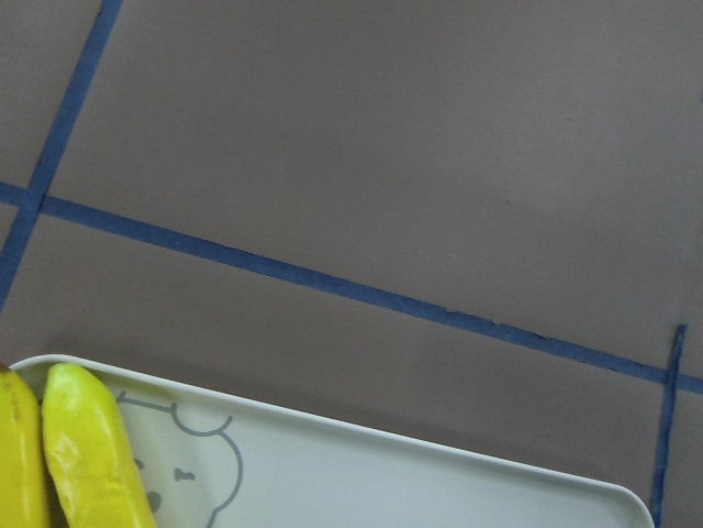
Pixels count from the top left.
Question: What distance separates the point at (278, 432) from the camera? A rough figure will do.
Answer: 0.27 metres

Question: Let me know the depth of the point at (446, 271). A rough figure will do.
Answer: 0.31 metres

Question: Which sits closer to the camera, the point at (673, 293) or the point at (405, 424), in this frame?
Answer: The point at (405, 424)

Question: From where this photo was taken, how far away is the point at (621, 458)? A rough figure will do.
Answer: 0.32 metres

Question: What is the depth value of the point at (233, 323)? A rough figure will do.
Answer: 0.28 metres

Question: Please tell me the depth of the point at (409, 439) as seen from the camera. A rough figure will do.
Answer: 0.28 metres

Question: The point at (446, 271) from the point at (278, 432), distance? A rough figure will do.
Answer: 0.13 metres

